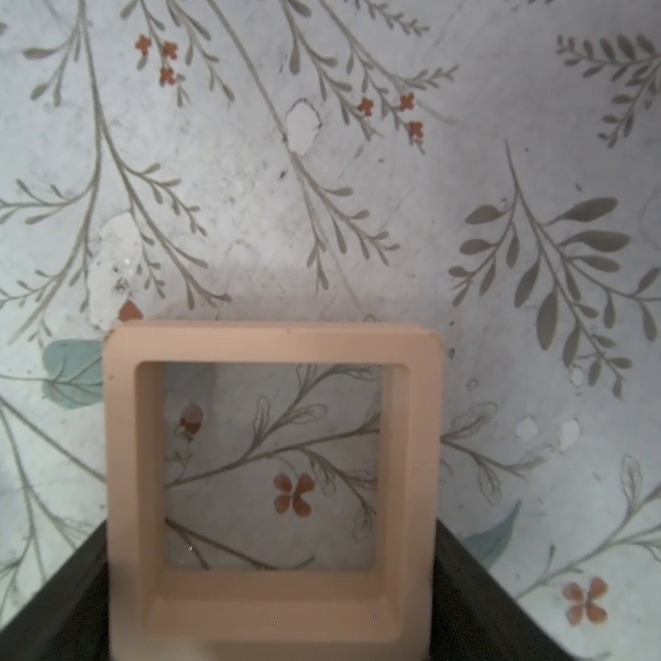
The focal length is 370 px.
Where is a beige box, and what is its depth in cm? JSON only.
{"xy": [343, 600], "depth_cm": 8.6}
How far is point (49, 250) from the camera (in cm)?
9.1
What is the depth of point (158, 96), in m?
0.090
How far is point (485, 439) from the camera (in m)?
0.096
